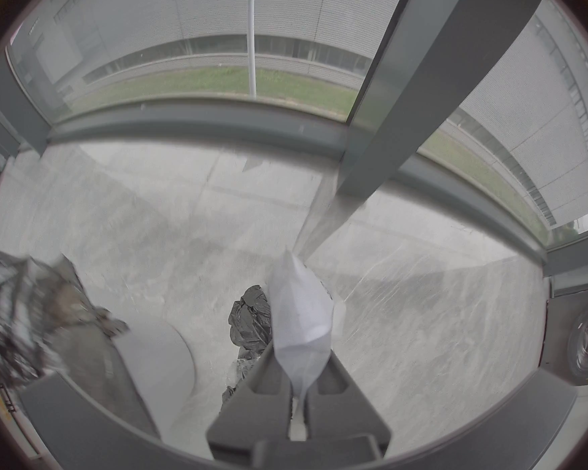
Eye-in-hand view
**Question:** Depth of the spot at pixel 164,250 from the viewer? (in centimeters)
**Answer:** 28.1cm

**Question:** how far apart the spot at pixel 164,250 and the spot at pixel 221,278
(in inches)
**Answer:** 5.0in

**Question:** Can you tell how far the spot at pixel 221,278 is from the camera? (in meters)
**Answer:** 0.282m

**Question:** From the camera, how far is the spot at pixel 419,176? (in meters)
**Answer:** 0.335m

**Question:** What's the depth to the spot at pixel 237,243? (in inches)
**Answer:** 11.9in

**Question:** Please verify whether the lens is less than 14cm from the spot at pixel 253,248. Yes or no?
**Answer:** no

